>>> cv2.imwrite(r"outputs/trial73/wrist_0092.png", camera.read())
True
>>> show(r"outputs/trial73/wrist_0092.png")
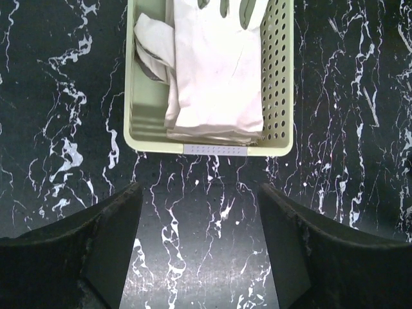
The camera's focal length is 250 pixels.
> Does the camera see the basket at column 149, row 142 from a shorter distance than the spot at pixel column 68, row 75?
Yes.
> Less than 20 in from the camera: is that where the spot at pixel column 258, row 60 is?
Yes.
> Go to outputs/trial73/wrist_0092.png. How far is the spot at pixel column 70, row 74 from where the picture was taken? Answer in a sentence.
The camera is 13.0 in from the spot at pixel column 70, row 74.
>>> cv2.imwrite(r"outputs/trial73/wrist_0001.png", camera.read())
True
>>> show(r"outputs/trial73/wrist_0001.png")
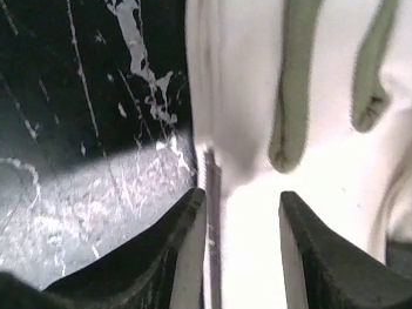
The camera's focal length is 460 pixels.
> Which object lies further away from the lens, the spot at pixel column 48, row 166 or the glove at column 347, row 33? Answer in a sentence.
The spot at pixel column 48, row 166 is the more distant one.
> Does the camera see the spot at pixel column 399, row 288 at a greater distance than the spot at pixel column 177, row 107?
No.
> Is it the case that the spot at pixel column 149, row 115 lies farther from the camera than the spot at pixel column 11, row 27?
Yes.
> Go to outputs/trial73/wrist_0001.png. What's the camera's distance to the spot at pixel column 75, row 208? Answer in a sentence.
It's 6.7 in away.
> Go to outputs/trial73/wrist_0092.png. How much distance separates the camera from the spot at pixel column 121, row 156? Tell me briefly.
Roughly 13.6 in from the viewpoint.
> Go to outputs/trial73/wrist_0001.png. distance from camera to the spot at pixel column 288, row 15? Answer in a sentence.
That's 5.3 in.
